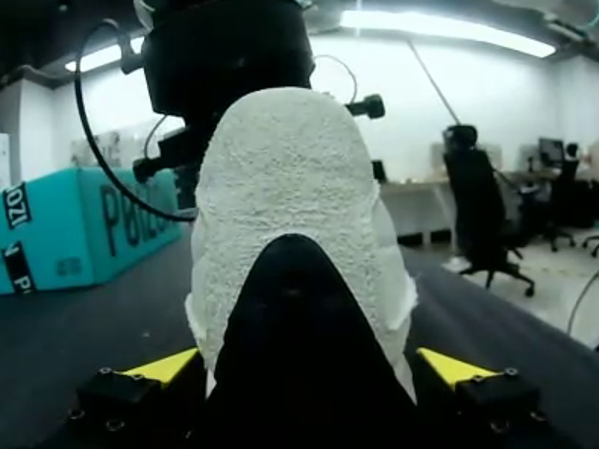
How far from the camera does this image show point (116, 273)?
40.2 cm

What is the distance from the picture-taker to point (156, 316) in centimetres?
24.7

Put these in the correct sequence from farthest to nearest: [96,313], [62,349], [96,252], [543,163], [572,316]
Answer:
[543,163] → [572,316] → [96,252] → [96,313] → [62,349]

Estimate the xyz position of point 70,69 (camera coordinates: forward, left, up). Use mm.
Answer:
(2490, 2464, 1700)

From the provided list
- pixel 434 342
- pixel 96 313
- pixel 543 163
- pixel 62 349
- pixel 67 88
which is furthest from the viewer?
pixel 543 163

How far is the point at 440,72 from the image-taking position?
3179mm

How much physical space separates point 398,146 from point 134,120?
284.7cm

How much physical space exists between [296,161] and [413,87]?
3653 mm

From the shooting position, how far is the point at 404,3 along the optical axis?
8.670 ft

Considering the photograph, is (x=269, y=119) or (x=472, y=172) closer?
(x=269, y=119)

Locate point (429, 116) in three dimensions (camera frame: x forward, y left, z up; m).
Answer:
(3.210, -1.432, 1.219)

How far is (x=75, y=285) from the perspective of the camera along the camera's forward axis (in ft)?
1.144

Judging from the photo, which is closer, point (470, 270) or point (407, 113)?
point (470, 270)

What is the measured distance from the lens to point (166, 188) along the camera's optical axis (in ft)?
2.166

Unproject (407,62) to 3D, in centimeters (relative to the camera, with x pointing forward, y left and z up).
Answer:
(313.8, -118.9, 183.2)

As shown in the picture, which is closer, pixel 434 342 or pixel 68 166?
pixel 434 342

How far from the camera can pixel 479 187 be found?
166.2 cm

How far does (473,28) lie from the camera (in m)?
2.737

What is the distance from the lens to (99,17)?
240.1 centimetres

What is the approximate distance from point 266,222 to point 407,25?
3697 mm

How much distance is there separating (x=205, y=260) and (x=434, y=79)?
3.852 meters

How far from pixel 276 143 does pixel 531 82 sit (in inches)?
192.83

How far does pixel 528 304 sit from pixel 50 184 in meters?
2.197
